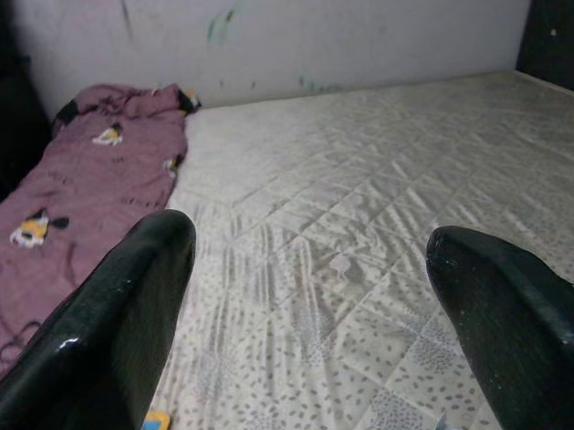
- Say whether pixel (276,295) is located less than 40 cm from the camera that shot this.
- No.
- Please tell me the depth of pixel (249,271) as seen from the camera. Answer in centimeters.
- 65 cm.
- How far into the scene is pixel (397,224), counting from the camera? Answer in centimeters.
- 72 cm.
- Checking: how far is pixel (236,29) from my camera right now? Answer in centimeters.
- 128 cm.
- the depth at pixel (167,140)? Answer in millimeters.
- 1093 mm.
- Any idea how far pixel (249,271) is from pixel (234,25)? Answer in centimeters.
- 98 cm.
